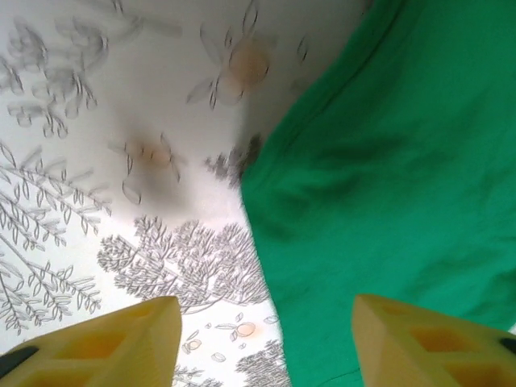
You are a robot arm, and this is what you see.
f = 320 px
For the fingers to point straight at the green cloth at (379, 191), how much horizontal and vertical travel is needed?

Roughly 4.6 cm to the right and 1.7 cm up.

